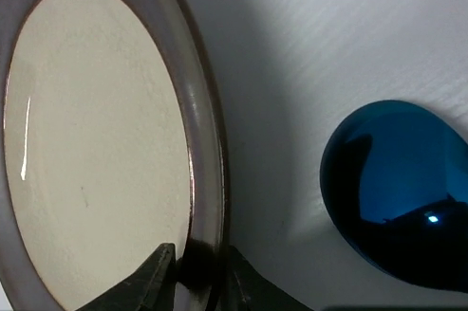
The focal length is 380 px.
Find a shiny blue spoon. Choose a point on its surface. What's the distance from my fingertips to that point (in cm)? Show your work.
Where the fingertips would meet: at (197, 252), depth ≈ 14.9 cm
Shiny blue spoon: at (410, 197), depth ≈ 9.9 cm
Ahead = object depth − fingertip depth = 9.9 − 14.9 = -5.0 cm
Right of the fingertips ≈ 5.7 cm
Down from the fingertips ≈ -2.2 cm
Straight-line distance = √(ahead² + right² + down²) = √((-5.0)² + 5.7² + (-2.2)²) = 7.9 cm
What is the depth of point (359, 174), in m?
0.109
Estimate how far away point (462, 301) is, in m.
0.101
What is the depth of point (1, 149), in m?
0.250
